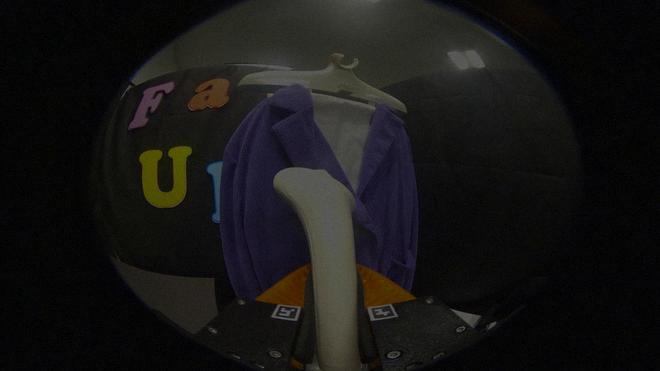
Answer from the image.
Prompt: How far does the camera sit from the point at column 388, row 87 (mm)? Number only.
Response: 977

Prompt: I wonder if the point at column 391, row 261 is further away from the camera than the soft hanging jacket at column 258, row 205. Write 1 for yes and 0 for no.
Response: 1

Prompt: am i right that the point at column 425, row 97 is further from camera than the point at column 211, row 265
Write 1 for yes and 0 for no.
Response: 1

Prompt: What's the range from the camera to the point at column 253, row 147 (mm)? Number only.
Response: 206

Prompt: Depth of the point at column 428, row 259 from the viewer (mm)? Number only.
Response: 684

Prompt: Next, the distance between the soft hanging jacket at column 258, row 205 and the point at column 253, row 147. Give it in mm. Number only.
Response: 92

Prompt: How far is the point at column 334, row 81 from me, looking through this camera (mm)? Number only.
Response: 268

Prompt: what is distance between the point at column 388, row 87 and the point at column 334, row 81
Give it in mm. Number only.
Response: 1034

